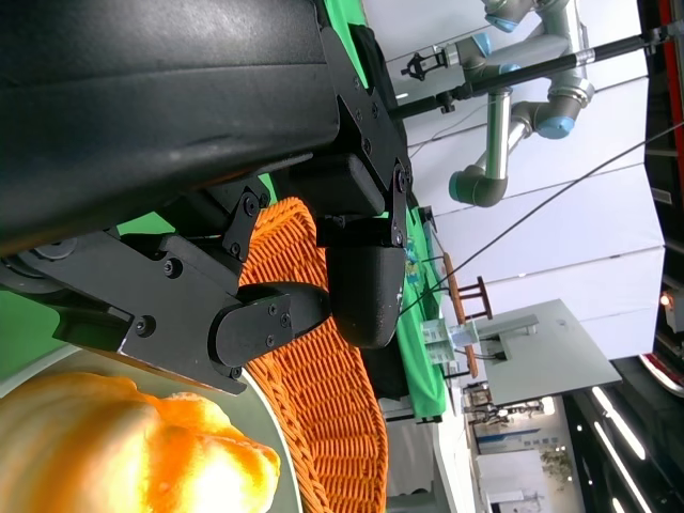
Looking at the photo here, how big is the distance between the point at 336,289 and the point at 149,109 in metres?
0.09

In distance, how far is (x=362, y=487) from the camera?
15.40 inches

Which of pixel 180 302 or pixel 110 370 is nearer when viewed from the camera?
pixel 180 302

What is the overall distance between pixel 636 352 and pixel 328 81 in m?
2.54

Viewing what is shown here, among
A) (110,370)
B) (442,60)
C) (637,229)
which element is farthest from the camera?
(637,229)

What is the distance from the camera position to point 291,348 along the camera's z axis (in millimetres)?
411

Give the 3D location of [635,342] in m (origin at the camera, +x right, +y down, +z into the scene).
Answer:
(1.429, 0.427, 2.077)

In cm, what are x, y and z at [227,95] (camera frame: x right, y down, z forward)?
(-2.0, -2.6, 6.8)

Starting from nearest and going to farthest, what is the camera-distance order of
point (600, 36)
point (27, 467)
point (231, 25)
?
point (231, 25) → point (27, 467) → point (600, 36)

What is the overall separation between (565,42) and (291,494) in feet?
5.32

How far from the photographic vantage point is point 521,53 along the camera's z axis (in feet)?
4.67

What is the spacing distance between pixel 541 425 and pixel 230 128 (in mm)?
5611

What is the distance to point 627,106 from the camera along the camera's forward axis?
165.4cm

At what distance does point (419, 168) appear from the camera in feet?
6.12

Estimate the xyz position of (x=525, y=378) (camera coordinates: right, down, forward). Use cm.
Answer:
(51.4, 35.5, 122.1)

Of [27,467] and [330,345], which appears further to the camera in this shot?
[330,345]

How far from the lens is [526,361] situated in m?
1.29

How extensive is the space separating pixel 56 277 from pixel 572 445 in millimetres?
5781

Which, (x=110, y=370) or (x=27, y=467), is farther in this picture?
(x=110, y=370)

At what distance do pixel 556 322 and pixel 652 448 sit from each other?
14.511 feet

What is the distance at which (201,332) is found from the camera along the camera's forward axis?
0.09 metres

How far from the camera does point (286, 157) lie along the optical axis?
0.272ft

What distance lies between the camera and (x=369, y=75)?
1003 millimetres
